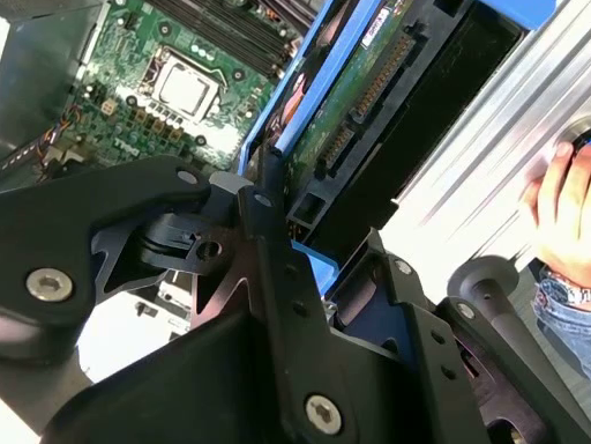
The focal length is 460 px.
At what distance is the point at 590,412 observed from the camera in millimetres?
1913

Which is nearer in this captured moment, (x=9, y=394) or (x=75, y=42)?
(x=9, y=394)

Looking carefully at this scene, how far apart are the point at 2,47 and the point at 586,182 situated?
1.575ft

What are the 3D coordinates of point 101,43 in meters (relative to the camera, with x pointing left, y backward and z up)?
(0.176, -0.404, 0.162)

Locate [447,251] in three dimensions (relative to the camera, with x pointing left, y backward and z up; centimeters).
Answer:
(-17.4, -53.2, -3.4)

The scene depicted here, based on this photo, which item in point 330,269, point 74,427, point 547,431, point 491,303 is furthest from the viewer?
point 491,303

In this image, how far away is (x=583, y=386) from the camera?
184.7 cm

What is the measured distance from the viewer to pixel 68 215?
0.082m

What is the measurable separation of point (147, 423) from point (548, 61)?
48.3 cm

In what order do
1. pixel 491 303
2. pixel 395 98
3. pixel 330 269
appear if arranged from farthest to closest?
pixel 491 303 > pixel 330 269 > pixel 395 98

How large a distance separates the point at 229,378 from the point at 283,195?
0.075m

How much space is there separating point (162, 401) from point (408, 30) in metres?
0.099

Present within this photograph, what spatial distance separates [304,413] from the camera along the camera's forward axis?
0.064 m

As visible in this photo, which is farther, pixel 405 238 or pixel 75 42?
pixel 405 238

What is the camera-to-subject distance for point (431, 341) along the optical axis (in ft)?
0.317

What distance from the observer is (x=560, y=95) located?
44.6cm

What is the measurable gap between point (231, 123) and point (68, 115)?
0.528ft

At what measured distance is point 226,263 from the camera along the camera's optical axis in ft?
0.371

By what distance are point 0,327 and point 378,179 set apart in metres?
0.097

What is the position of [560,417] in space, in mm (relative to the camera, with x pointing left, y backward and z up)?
(-56, -99, -42)

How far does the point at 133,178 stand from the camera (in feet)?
0.335

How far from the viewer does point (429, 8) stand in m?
0.108
